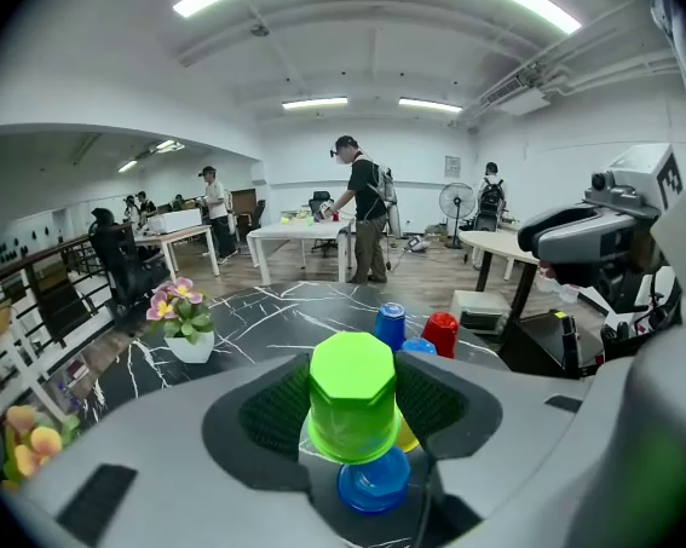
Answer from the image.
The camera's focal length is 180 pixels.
Do you see a green cup anywhere?
Answer: yes
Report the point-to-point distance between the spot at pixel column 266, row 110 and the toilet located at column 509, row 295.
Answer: I don't see a toilet.
At which pixel can you see a fan, and how far away, in m?
Answer: column 457, row 200, 3.36 m
